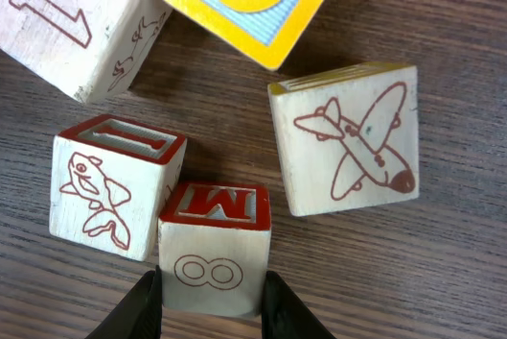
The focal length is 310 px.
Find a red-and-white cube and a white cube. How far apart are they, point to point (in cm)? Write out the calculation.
Red-and-white cube: at (214, 222), depth ≈ 8.2 cm
White cube: at (118, 157), depth ≈ 7.6 cm
Gap across the image ≈ 2.9 cm
Depth gap = 8.2 - 7.6 = 0.6 cm
Straight-line distance = √(gap across the image² + depth gap²) = √(2.9² + 0.6²) = 3.0 cm
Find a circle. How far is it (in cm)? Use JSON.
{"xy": [225, 273], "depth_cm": 8.3}
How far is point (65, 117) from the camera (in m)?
0.106
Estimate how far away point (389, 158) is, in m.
0.068
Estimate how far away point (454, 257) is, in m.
0.108
